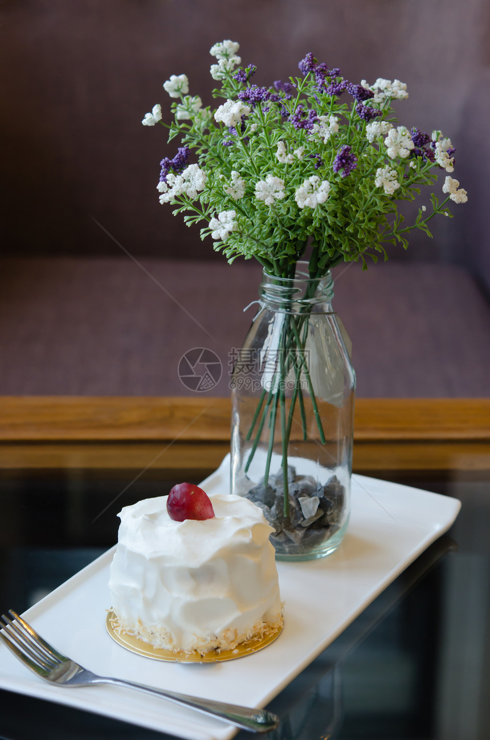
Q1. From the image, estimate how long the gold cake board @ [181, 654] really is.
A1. 2.9 inches.

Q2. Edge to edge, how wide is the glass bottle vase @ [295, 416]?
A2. 2.6 inches.

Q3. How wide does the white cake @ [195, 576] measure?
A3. 3.1 inches.

